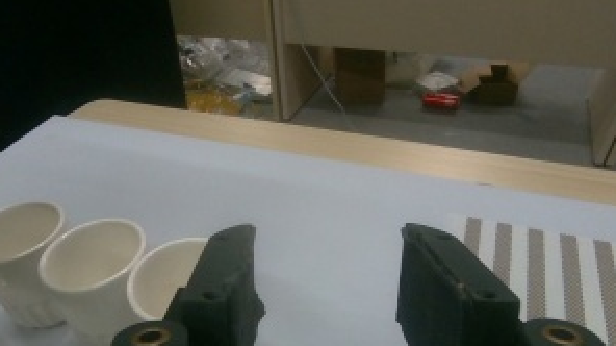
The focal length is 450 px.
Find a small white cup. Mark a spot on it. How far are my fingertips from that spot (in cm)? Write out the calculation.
Where the fingertips would meet: at (322, 257), depth ≈ 11.2 cm
Small white cup: at (7, 242), depth ≈ 31.0 cm
Ahead = object depth − fingertip depth = 31.0 − 11.2 = 19.8 cm
Right of the fingertips ≈ -20.1 cm
Down from the fingertips ≈ 0.2 cm
Straight-line distance = √(ahead² + right² + down²) = √(19.8² + (-20.1)² + 0.2²) = 28.2 cm
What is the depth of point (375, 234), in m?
0.36
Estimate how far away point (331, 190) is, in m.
0.41
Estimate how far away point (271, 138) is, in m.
0.52
